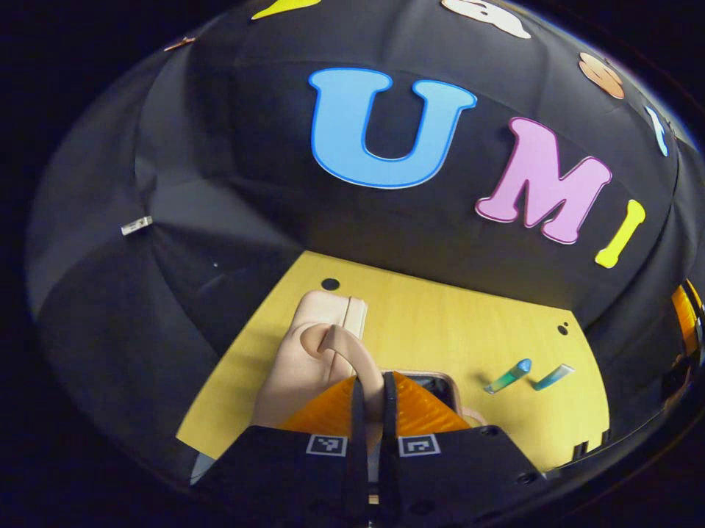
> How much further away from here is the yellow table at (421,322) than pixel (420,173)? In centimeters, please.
approximately 14.8 centimetres
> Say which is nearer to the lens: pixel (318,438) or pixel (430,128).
pixel (318,438)
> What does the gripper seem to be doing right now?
It seems to be handling the curved strap or handle of a peach-pink case on the table.
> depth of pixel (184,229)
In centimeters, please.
approximately 57.1 centimetres
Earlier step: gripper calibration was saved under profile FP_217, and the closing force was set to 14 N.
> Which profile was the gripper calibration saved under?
The gripper calibration was saved under profile FP_217.
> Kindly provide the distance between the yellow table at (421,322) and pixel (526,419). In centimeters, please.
approximately 43.5 centimetres
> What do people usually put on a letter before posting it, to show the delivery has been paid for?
A postage stamp
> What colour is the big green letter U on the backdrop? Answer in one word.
Blue
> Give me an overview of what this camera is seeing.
A gripper with orange fingers reaches over a yellow tabletop towards a peach-pink case with a curved strap. Two small stick-like items stand or lie to the right. Behind the table is a dark backdrop decorated with colourful cut-out letters and shapes.
